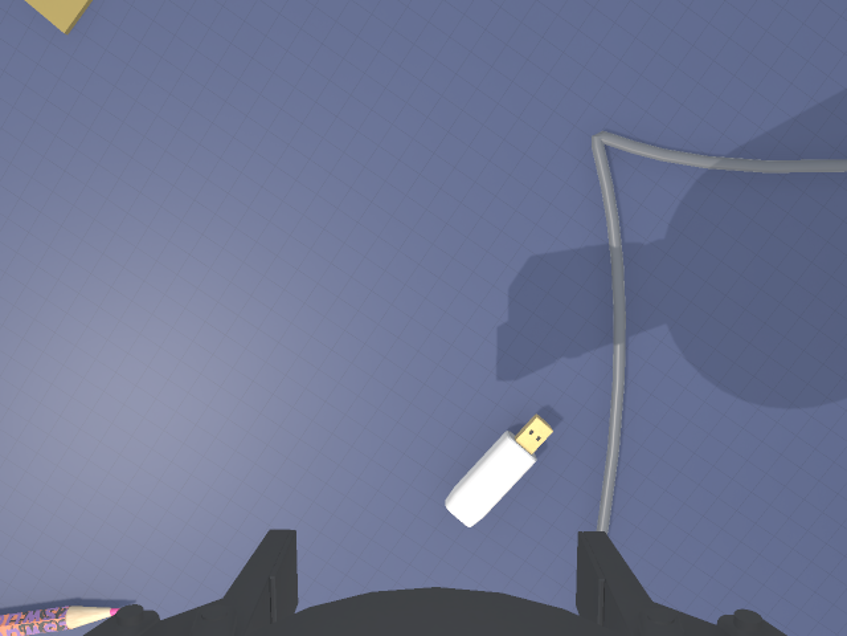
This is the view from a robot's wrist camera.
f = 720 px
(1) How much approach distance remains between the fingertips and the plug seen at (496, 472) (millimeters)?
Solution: 95 mm
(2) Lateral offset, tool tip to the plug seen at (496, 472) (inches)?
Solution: 0.9 in to the right
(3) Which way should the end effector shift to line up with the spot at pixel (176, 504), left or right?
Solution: left
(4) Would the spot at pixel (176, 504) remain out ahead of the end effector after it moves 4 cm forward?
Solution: yes
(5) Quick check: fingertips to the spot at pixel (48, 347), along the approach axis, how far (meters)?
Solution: 0.107 m
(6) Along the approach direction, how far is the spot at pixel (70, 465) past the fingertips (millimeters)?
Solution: 108 mm
